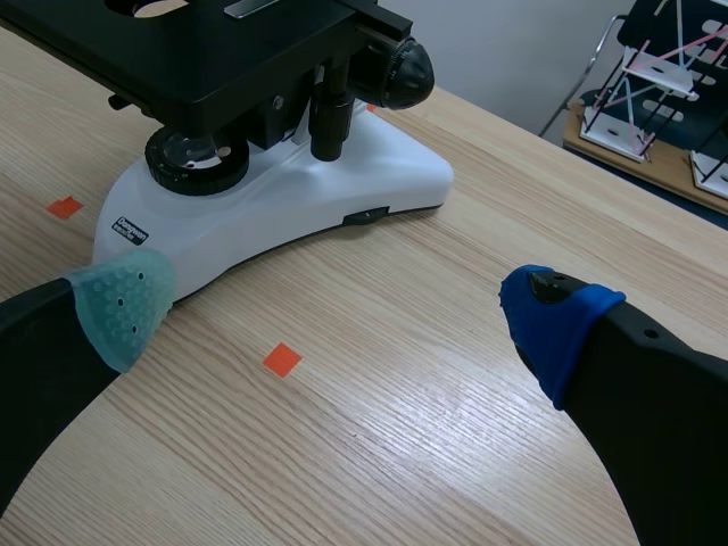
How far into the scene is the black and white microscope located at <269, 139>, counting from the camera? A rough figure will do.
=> About 285 millimeters.
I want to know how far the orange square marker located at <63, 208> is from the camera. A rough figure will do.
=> About 344 millimeters.
